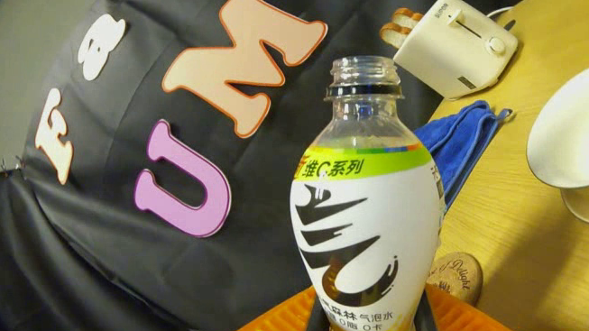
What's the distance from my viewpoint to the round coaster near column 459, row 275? ~166 mm
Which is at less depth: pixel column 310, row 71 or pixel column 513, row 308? pixel column 513, row 308
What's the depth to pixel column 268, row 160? ~741 mm
